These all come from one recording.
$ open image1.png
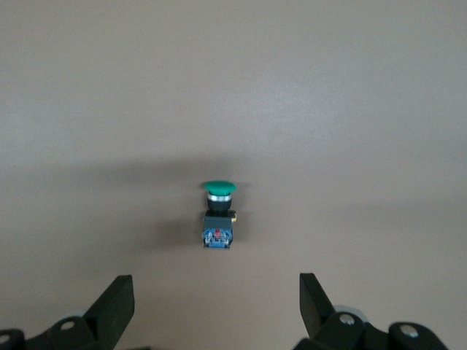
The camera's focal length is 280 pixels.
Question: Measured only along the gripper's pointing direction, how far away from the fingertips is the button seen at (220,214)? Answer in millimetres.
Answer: 172 mm.

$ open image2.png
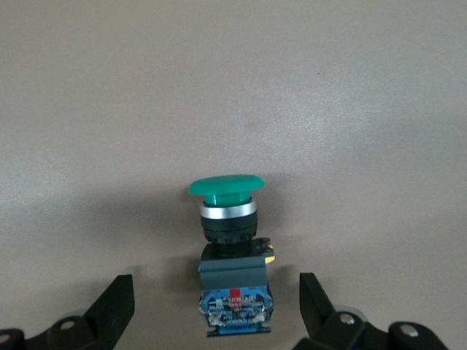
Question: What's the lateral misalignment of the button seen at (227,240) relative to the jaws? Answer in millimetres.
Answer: 7 mm to the right.

